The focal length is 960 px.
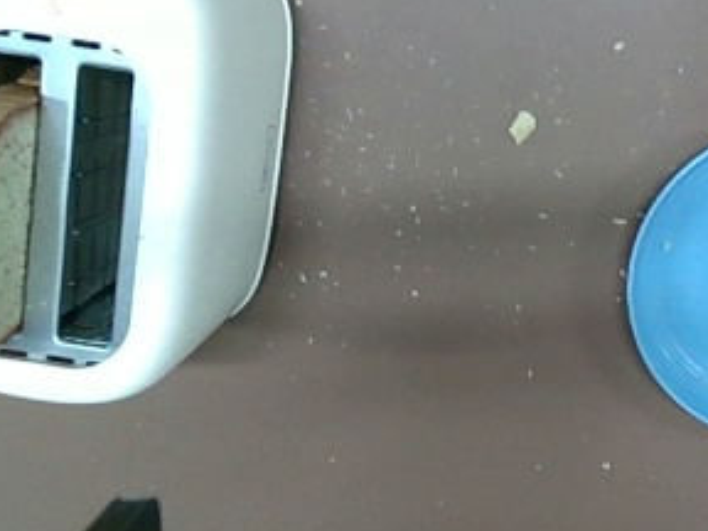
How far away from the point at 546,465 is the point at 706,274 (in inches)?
6.36

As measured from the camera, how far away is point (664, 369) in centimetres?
57.3

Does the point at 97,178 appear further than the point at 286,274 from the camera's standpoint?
No

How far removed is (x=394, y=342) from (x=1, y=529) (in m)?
0.293

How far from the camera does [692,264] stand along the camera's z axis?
1.843ft

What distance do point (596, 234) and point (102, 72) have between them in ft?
0.977

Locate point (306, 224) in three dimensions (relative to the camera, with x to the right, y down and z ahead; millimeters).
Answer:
(-28, -26, 602)

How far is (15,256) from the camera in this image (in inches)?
17.69

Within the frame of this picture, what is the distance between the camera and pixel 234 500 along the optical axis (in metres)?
0.659

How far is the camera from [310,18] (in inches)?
22.41

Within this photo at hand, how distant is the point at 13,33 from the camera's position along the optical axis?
43.6 cm

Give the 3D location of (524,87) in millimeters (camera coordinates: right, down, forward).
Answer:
(103, -107, 558)

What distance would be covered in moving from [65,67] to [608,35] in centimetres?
29.9

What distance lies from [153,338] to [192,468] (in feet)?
0.721

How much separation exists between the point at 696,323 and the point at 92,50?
377mm

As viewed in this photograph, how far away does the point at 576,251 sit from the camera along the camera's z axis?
22.78 inches

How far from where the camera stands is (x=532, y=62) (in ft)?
1.817

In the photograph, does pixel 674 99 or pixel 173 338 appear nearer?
pixel 173 338

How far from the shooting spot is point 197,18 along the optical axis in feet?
1.401

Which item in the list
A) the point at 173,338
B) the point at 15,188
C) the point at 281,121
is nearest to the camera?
the point at 15,188

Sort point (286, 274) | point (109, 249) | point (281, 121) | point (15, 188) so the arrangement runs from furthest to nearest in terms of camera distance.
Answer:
point (286, 274) → point (281, 121) → point (109, 249) → point (15, 188)

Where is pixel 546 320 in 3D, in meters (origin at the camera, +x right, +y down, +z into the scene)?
(0.121, 0.035, 0.593)

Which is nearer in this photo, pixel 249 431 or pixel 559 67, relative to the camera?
pixel 559 67
